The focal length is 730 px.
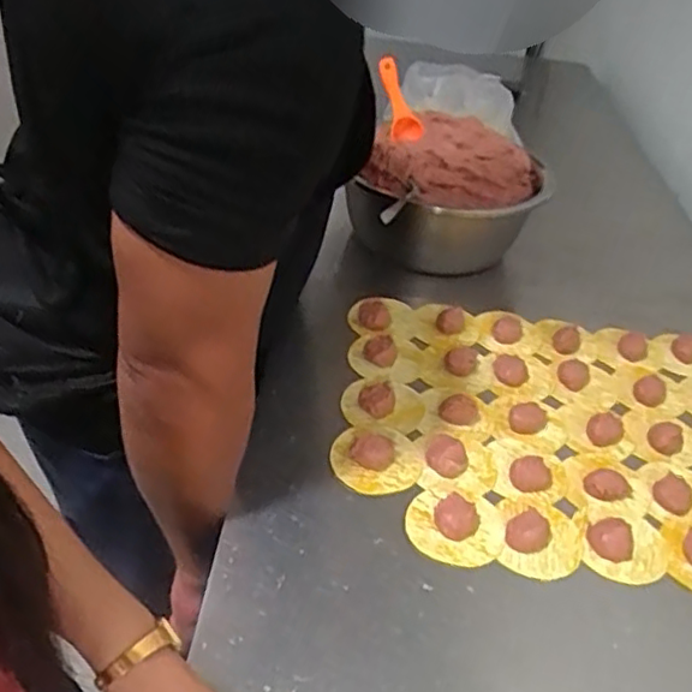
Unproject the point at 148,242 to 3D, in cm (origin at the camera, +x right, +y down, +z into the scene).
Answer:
(-12.6, -6.6, 46.4)

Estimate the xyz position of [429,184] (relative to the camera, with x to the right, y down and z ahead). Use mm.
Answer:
(102, -198, 892)

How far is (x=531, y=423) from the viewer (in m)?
0.737

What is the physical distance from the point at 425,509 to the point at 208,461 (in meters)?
0.199

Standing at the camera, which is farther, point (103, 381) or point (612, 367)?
point (612, 367)

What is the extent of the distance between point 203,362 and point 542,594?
328 mm

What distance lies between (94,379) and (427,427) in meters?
0.324

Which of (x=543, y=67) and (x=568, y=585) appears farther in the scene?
(x=543, y=67)

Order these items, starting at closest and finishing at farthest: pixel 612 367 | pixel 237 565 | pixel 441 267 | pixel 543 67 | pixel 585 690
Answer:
1. pixel 585 690
2. pixel 237 565
3. pixel 612 367
4. pixel 441 267
5. pixel 543 67

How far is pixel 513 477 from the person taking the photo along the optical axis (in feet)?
2.226

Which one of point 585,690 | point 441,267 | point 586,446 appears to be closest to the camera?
point 585,690

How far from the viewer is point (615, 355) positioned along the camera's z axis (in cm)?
85.2

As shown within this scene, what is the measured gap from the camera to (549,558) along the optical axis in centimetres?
61.4

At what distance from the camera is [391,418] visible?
2.434 feet

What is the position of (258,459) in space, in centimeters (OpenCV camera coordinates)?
(-8.0, 10.4, 67.0)

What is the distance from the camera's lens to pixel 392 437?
70.3 centimetres

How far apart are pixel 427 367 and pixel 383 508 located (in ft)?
0.675

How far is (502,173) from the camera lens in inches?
37.80

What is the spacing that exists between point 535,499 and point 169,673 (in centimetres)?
38.0

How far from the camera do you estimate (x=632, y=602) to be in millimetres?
588

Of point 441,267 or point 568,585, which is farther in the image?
point 441,267

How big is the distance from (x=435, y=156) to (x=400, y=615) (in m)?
0.566

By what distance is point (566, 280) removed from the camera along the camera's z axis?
0.943 metres
